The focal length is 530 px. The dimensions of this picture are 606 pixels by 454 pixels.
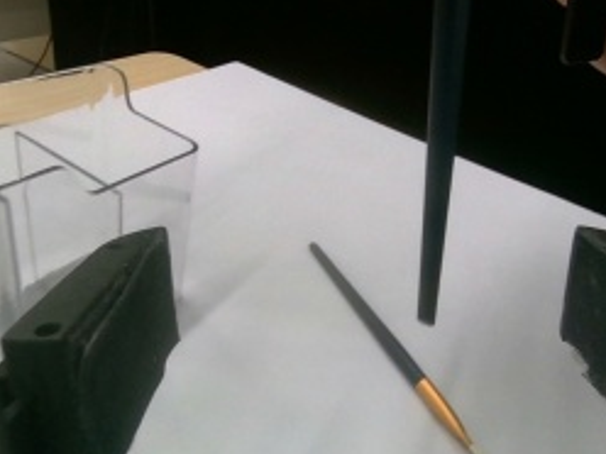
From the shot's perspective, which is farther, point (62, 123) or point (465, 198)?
point (465, 198)

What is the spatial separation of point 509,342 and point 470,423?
66mm

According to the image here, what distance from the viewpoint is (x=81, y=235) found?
182 mm

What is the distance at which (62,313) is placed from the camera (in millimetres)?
70

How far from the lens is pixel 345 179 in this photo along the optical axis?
1.307 feet

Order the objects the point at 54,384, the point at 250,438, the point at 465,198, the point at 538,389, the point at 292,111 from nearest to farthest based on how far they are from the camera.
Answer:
the point at 54,384 < the point at 250,438 < the point at 538,389 < the point at 465,198 < the point at 292,111

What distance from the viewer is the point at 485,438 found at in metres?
0.233

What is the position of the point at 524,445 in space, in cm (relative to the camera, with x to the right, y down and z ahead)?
(9.9, 9.8, 23.4)

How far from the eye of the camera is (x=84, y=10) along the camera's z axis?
1.274m

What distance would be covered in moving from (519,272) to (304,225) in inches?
5.67

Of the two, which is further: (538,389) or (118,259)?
(538,389)

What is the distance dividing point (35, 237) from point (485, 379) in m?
0.211

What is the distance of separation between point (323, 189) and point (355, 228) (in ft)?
0.155

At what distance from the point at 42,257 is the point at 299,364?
0.124m

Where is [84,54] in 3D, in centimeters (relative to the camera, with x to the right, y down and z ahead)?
(-54.6, -43.1, 133.3)

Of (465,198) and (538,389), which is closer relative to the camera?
(538,389)

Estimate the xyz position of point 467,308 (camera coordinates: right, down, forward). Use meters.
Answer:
(0.095, 0.047, 0.303)

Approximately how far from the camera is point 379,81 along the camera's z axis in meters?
0.938

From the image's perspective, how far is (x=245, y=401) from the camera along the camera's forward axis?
226 mm

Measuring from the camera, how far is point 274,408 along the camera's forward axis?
226mm

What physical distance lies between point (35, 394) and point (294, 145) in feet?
1.218

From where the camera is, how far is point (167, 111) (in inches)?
16.96

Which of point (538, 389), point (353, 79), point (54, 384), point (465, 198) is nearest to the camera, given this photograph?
point (54, 384)
